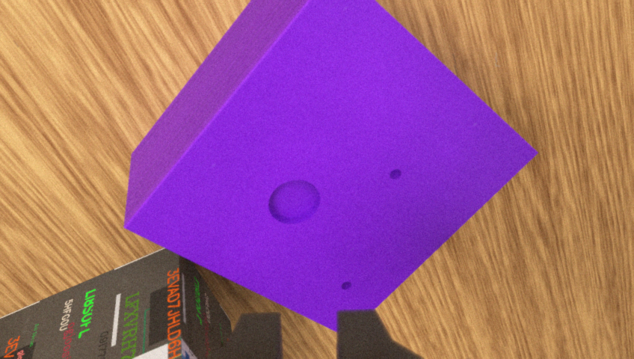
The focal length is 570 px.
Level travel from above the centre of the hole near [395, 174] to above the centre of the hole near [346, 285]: 0.052 metres
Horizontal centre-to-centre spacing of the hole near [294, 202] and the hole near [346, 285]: 0.047 metres
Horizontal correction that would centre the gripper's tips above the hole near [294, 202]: 0.028 metres
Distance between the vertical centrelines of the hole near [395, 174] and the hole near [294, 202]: 0.037 metres
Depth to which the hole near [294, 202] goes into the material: 0.005 metres
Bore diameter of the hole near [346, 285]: 0.004 metres
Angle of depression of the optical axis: 56°
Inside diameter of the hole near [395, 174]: 0.004 metres
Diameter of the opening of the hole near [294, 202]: 0.019 metres
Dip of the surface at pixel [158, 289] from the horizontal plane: 90°
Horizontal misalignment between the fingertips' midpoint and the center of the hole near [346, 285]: 0.076 metres
